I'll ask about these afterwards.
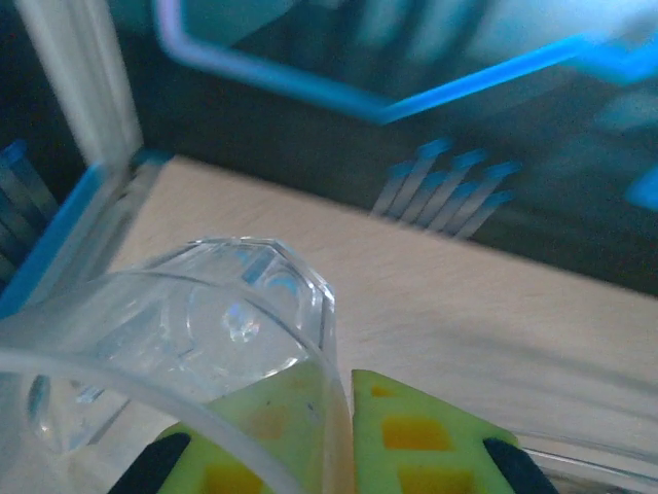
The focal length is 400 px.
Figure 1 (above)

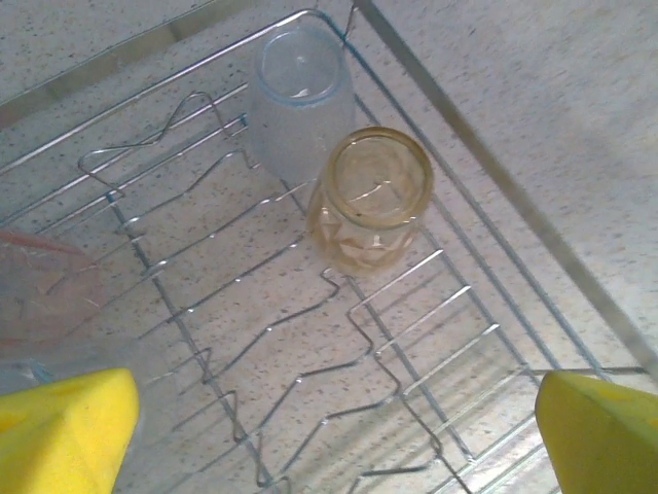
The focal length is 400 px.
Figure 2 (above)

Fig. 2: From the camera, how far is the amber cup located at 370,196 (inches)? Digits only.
7.8
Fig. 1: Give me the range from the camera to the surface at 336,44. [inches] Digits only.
12.9
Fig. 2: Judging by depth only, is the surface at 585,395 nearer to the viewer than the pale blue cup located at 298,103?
yep
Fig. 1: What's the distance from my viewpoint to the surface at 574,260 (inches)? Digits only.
19.6
